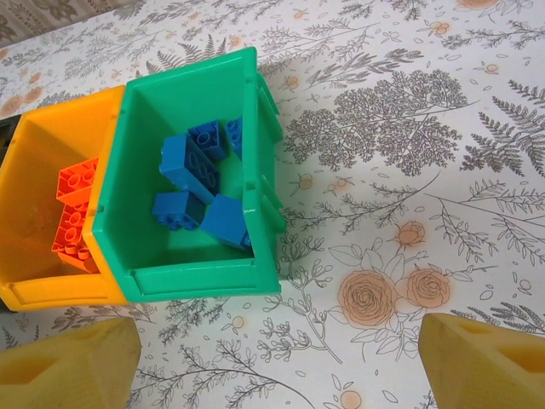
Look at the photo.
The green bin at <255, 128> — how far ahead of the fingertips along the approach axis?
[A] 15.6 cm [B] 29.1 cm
A
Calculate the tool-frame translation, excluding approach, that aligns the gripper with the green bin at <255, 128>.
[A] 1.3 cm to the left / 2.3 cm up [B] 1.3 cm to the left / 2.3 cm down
A
